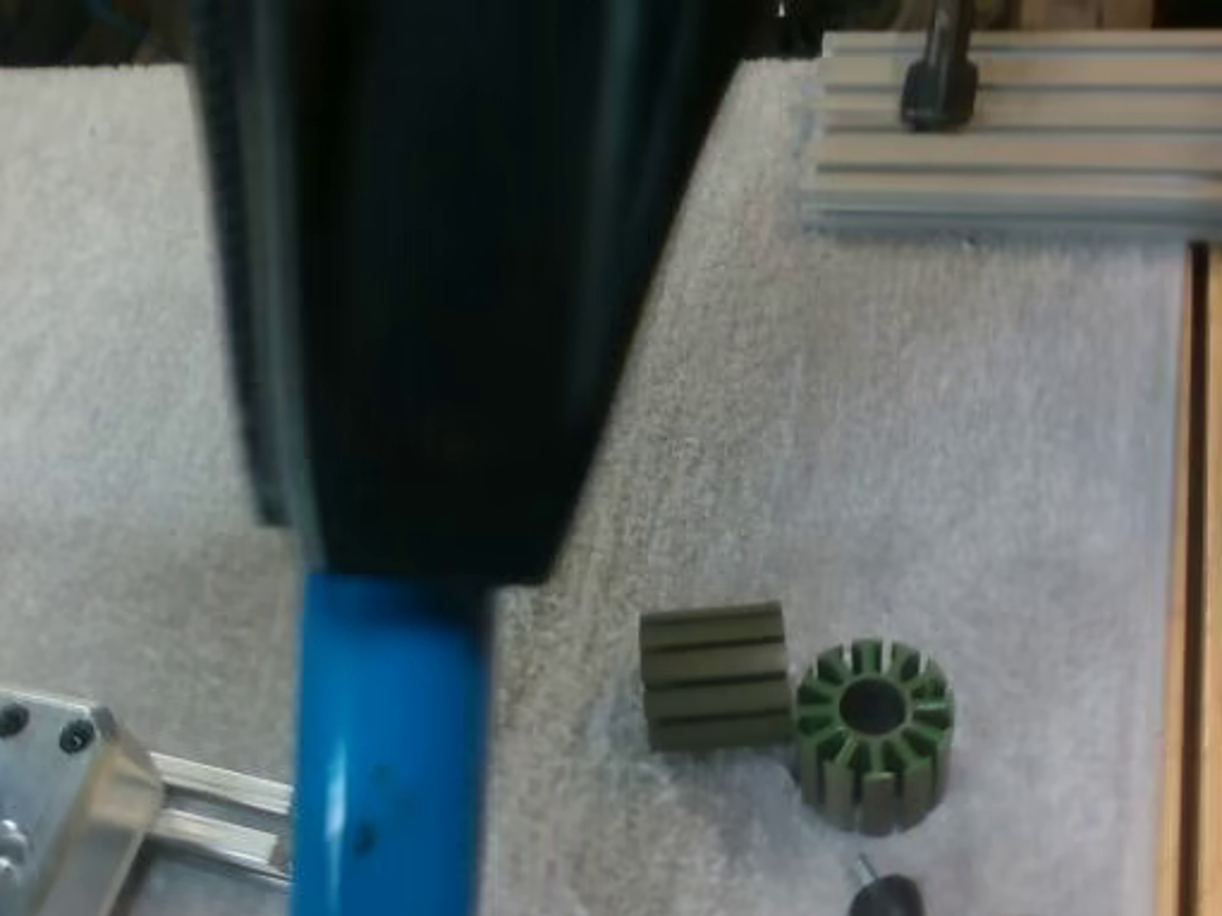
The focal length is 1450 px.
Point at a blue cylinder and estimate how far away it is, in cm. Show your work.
Position in the image: (395, 651)
Edges: (295, 829), (479, 838)
Span in the image = sqrt((479 - 295)^2 + (838 - 829)^2) = 184 px
Real span ≈ 1.6 cm
Depth = focal length * real span / span in the image = 1450 * 1.6 / 184 = 12.6 cm
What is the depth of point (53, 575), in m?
0.510
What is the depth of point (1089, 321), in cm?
47.2
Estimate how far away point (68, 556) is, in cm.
51.3
